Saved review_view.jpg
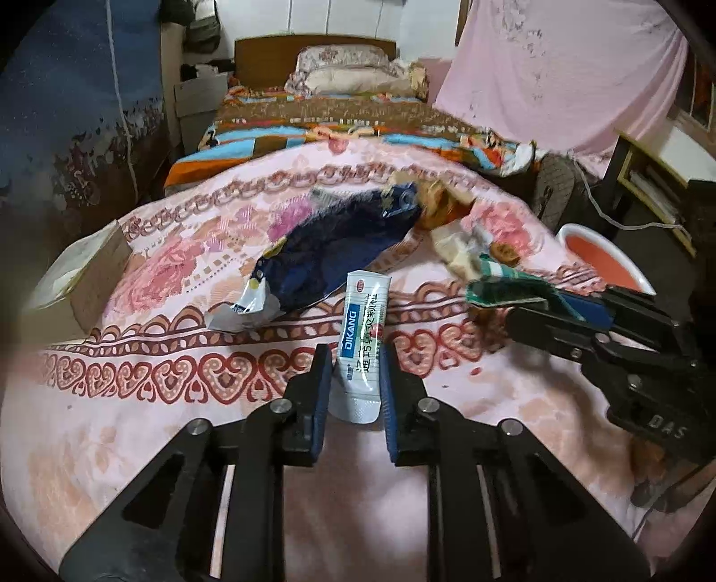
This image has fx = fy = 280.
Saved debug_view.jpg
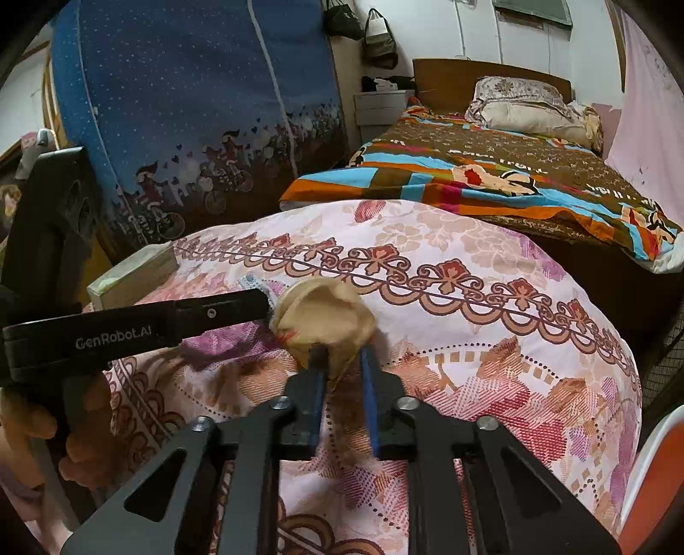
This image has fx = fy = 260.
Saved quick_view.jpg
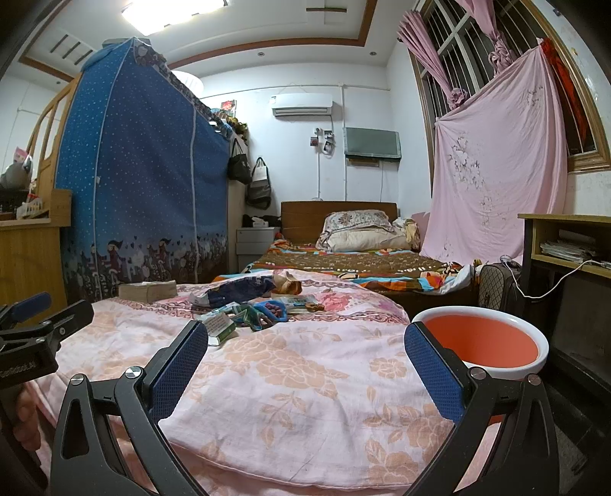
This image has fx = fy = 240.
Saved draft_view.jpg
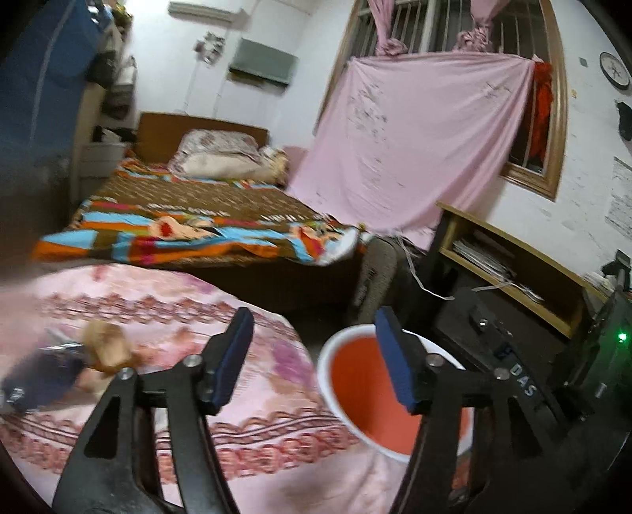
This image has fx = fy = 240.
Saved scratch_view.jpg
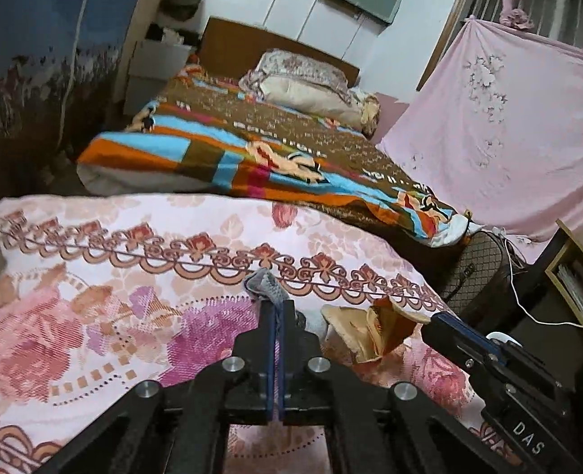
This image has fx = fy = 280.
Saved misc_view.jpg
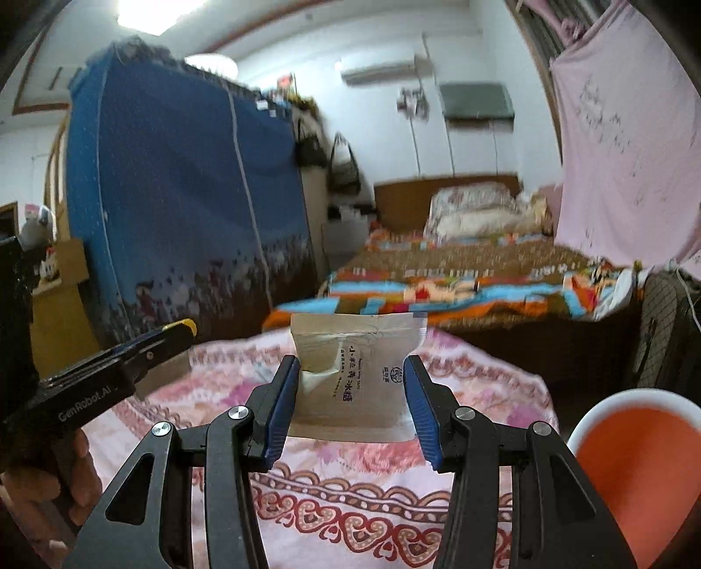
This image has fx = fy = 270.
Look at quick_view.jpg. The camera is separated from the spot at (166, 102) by 94.5 centimeters.
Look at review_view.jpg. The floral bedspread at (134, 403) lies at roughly 9.8 centimeters from the camera.
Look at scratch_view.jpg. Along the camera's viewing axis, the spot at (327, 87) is 178.5 centimeters out.
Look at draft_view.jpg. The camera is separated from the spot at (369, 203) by 135.2 centimeters.
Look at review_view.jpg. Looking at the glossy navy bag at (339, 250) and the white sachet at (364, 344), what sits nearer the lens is the white sachet.
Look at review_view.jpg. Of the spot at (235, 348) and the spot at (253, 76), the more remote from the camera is the spot at (253, 76).
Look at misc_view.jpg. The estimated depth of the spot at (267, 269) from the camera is 136.7 centimeters.
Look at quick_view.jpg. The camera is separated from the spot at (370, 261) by 158.9 centimeters.
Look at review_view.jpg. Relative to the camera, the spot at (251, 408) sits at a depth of 10.7 centimeters.
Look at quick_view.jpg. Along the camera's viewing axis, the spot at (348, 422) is 13.2 centimeters out.
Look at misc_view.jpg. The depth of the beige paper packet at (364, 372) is 11.0 centimeters.
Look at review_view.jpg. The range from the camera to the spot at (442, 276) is 17.1 centimeters.
